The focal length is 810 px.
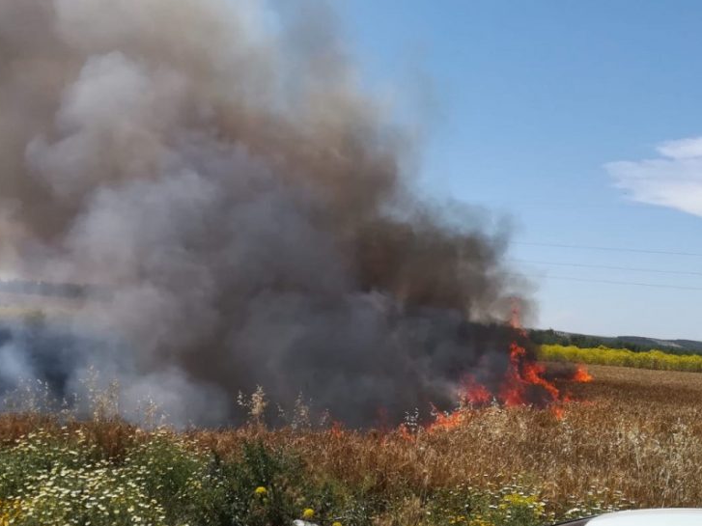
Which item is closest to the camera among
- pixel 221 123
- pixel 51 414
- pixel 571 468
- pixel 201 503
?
pixel 201 503

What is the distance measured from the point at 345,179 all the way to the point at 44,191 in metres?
8.47

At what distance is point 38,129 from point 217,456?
16.4m

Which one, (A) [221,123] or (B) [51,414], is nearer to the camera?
(B) [51,414]

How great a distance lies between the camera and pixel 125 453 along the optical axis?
7.88 meters

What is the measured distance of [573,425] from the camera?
41.9 ft

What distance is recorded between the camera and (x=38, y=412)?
9.87 metres

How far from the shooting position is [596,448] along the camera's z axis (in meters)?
10.1

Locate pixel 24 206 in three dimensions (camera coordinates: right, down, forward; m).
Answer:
(-8.86, -1.55, 21.66)

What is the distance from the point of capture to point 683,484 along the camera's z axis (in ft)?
24.7

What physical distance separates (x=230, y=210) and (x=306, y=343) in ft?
12.9

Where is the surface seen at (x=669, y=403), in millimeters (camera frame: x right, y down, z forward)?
(8906, 3961, 23296)

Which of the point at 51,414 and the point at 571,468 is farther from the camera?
the point at 51,414

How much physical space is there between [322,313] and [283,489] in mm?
13859

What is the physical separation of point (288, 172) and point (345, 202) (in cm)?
208

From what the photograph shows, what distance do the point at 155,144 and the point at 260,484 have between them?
597 inches

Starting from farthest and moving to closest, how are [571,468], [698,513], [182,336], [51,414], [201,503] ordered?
[182,336] > [51,414] > [571,468] > [201,503] > [698,513]

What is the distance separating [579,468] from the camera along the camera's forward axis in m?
8.38

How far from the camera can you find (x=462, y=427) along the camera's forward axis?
11346mm

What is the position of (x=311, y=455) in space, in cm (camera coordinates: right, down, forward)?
(-39, 188, 791)

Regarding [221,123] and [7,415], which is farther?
[221,123]

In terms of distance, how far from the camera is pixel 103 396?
10.4 metres

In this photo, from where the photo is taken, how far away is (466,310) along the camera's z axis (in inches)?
1005
